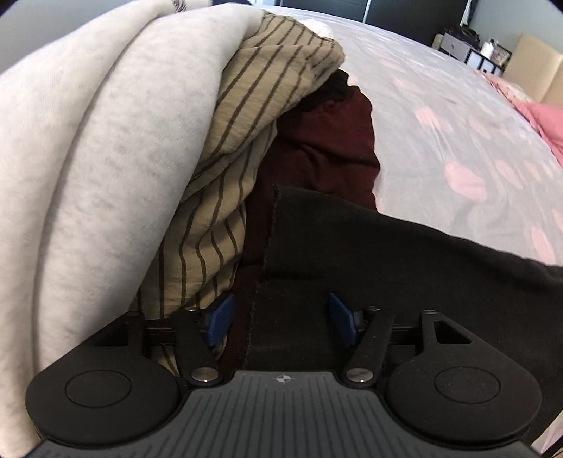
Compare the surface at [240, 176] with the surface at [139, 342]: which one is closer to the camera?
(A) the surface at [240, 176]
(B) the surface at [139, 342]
B
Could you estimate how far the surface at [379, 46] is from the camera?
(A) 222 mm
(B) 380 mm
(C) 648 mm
C
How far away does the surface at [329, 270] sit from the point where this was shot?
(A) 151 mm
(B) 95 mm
A
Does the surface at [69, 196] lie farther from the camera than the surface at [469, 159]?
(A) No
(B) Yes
A
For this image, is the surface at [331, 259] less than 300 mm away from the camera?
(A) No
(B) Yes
B
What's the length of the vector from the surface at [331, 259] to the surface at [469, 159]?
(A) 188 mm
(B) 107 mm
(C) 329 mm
C
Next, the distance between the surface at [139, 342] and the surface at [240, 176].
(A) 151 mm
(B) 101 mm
B
